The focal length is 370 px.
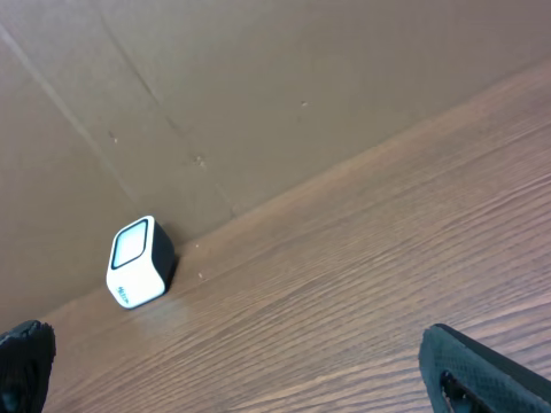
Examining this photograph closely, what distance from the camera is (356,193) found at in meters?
0.52

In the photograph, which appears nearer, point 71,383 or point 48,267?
point 71,383

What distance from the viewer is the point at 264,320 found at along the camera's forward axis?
39.8 centimetres

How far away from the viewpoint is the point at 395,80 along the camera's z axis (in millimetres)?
562

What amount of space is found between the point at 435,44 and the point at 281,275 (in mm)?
391

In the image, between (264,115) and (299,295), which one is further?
(264,115)

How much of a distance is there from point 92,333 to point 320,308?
41.1 centimetres

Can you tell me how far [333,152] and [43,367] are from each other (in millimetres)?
562

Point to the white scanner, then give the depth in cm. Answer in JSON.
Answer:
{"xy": [139, 263], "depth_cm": 54.5}

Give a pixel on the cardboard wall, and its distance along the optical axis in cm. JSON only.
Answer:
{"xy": [224, 103], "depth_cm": 57.5}

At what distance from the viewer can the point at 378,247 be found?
403mm

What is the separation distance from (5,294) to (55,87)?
19.78 inches

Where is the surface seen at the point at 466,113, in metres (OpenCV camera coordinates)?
(0.267, -0.132, 0.543)

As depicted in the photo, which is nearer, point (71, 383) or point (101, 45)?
point (71, 383)

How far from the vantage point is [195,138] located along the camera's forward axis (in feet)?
1.97

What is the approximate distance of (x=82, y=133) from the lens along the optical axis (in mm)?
596

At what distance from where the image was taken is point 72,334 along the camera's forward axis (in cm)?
61.1

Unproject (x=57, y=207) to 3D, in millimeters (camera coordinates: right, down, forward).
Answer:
(-407, 1, 662)

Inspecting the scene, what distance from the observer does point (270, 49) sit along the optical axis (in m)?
0.54
